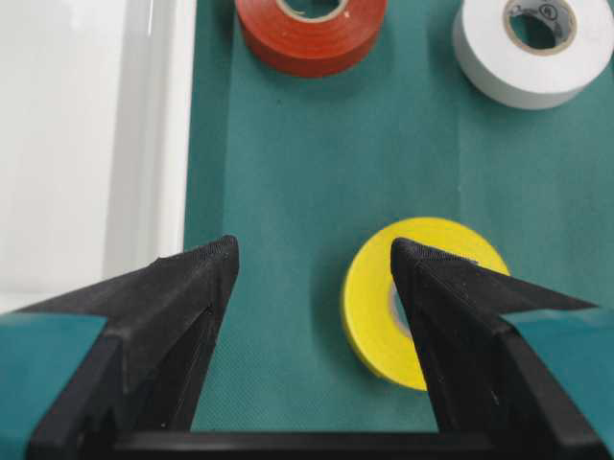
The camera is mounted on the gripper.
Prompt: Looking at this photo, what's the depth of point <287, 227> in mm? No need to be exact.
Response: 283 millimetres.

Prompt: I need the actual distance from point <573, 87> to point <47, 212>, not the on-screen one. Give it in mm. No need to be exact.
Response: 251 millimetres.

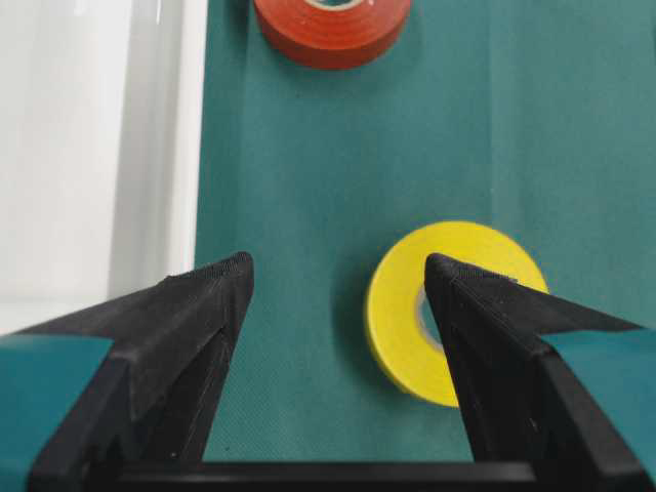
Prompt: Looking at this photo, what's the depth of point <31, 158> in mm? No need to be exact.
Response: 283 millimetres.

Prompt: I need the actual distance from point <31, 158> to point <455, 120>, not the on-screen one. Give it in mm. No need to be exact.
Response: 189 millimetres.

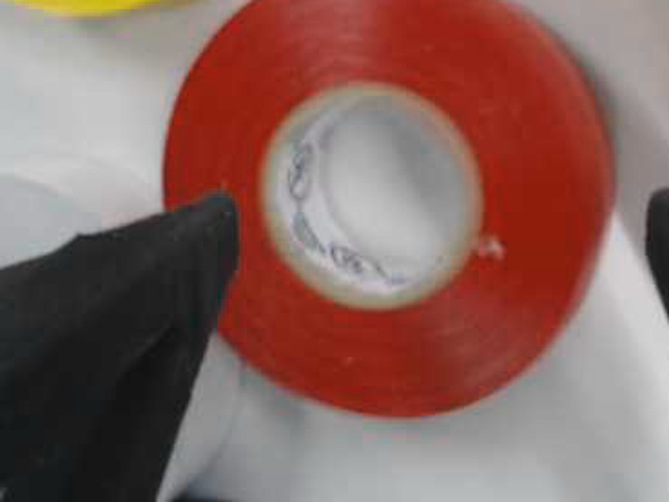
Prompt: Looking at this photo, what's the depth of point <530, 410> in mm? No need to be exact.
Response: 207 millimetres.

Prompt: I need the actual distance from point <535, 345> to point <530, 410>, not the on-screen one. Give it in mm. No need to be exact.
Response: 27 millimetres.

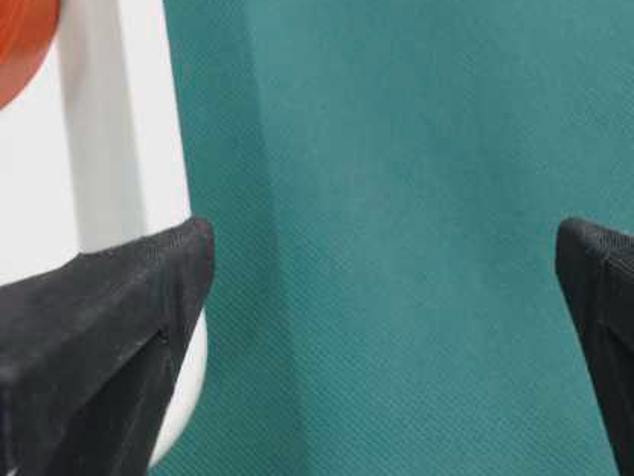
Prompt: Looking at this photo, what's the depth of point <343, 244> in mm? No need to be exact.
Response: 247 millimetres.

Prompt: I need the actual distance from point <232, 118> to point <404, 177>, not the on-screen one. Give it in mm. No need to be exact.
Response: 48 millimetres.

